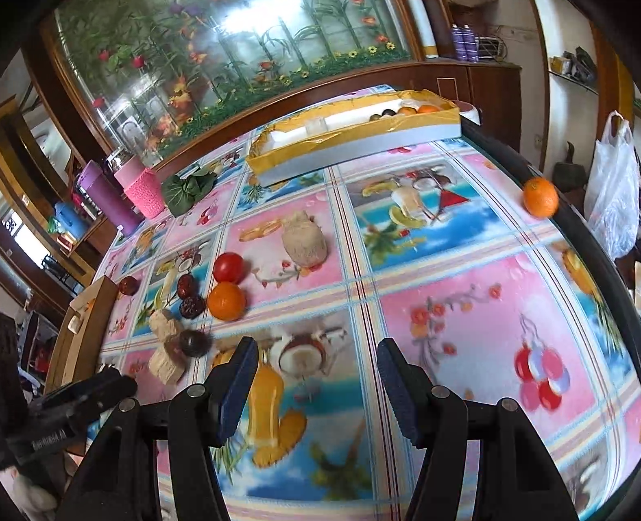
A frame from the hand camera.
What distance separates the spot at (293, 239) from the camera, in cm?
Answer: 19.2
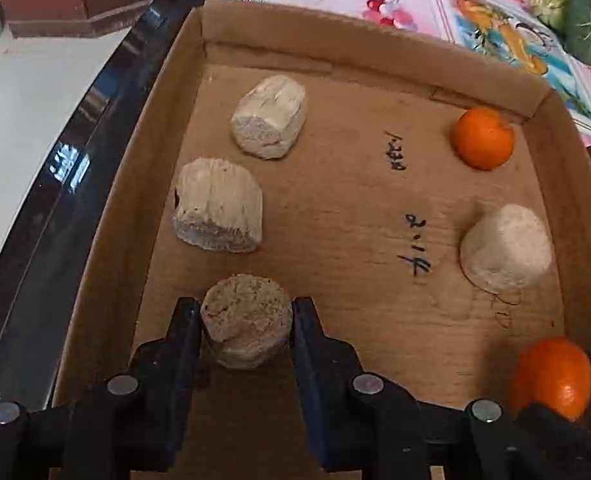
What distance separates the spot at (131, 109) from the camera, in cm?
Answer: 17.5
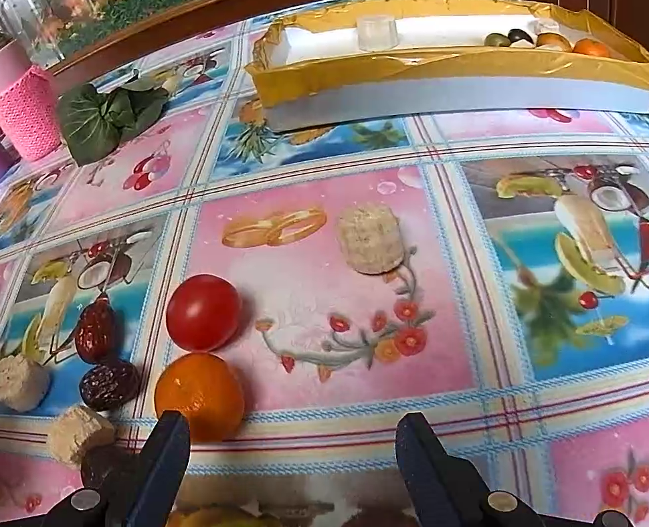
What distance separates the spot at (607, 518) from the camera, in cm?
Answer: 6.0
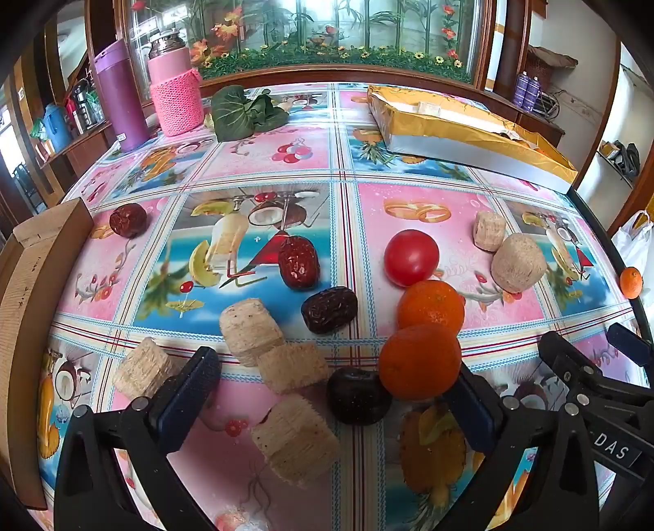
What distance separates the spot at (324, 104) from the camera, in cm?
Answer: 33.8
